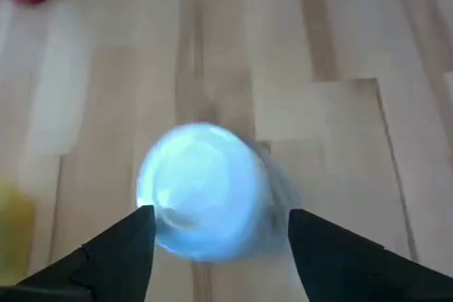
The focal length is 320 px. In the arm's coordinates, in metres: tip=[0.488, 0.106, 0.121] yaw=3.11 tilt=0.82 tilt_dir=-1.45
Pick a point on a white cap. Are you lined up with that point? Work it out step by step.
White cap: at (200, 192)
Where the gripper would land if it went straight down: (226, 230)
Error right in the picture ≈ -0.008 m
Error up in the picture ≈ 0.015 m
Picture right, in the arm's axes = (cos(yaw), sin(yaw)) = (cos(3.11), sin(3.11)) = (-1.000, 0.032)
Picture up, in the arm's axes = (-sin(yaw), cos(yaw)) = (-0.032, -1.000)
Move = error right × picture right + error up × picture up = -0.008 × (-1.000, 0.032) + 0.015 × (-0.032, -1.000) = (0.008, -0.015) m
Target = tip + move = (0.488, 0.106) + (0.008, -0.015) = (0.496, 0.091) m
Length of the move = √(0.008² + (-0.015)²) = 0.017 m
Lined up (within 0.02 m)? 0.017 < 0.02, so yes
